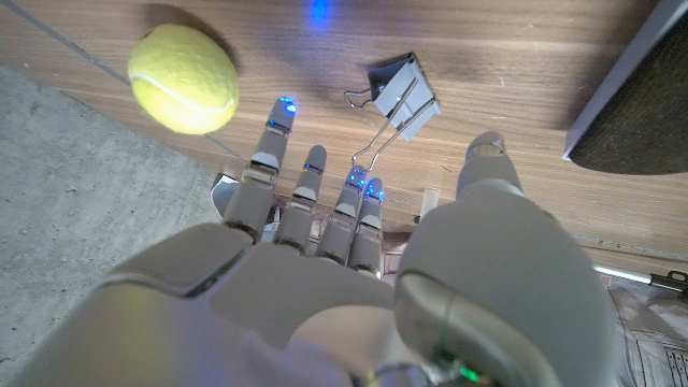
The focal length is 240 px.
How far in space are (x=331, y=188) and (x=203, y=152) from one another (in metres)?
0.284

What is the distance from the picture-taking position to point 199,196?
26.96 inches

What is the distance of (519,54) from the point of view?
12.5 cm

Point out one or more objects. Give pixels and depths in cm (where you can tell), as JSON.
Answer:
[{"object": "wooden table", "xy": [516, 54], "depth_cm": 12.6}, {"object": "black eraser", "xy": [634, 118]}, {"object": "black paper clamp", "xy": [404, 90], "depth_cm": 15.8}, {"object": "yellow-green ball", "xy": [184, 79], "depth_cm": 14.8}]

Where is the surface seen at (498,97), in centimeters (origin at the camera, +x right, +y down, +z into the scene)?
(9.8, -6.3, 15.7)

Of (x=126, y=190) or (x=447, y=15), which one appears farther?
(x=126, y=190)

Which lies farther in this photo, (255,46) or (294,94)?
(294,94)

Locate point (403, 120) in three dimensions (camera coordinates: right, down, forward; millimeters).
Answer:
(40, -54, 174)

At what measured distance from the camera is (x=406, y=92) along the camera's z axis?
15.8cm

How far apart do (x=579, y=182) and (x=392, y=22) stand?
23.8cm

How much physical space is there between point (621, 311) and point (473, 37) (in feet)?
2.637

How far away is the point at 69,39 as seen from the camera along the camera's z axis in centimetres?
22.8

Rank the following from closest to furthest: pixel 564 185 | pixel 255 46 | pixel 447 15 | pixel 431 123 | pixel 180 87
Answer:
pixel 447 15 → pixel 180 87 → pixel 255 46 → pixel 431 123 → pixel 564 185

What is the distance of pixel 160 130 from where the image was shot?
44.7cm

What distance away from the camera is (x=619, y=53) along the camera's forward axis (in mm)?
113

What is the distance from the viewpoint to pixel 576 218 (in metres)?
0.325

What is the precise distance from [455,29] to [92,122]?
0.605 m

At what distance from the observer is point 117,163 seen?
48.3 centimetres
